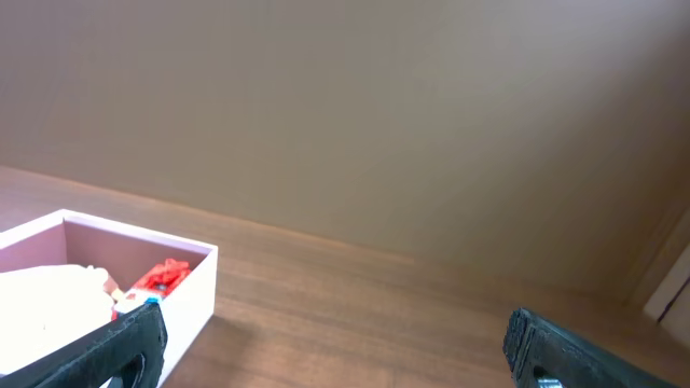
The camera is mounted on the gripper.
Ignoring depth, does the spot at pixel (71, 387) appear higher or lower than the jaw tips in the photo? lower
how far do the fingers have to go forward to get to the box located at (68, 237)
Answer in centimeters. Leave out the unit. 26.9
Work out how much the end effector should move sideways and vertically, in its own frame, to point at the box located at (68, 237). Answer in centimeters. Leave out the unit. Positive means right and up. (-31.9, -14.3)
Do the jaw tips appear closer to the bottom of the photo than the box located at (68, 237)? yes
